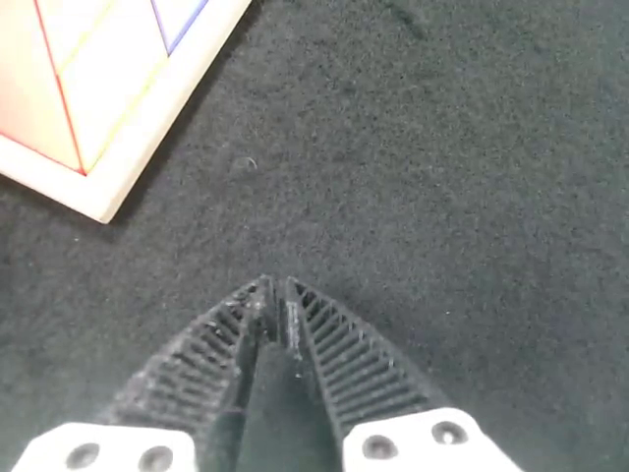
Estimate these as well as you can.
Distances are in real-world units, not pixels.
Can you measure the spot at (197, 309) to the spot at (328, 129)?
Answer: Approx. 3.2in
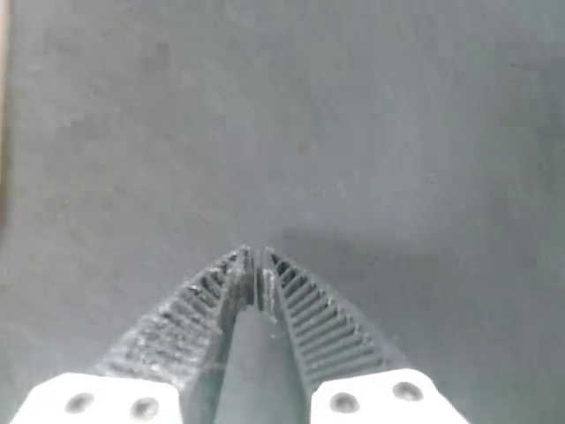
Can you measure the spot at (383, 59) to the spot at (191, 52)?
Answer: Approx. 2.8in
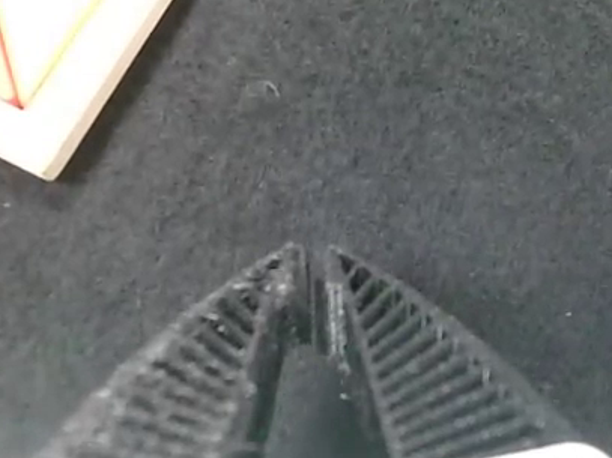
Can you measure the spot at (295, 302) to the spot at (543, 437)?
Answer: Approx. 2.0in
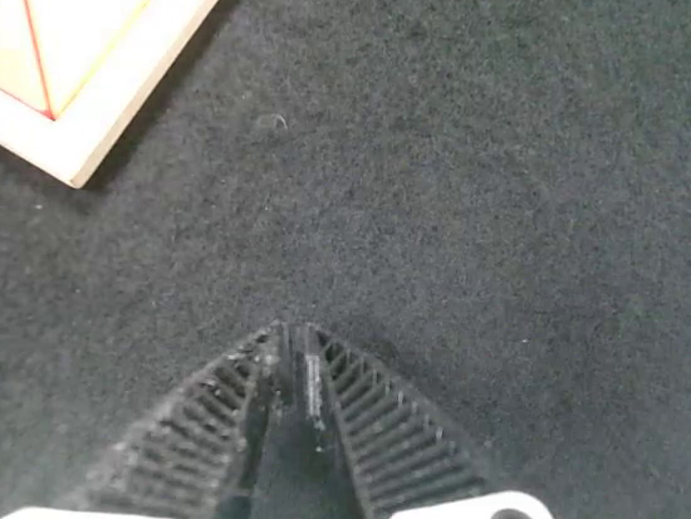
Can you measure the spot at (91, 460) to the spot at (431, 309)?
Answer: Approx. 3.6in
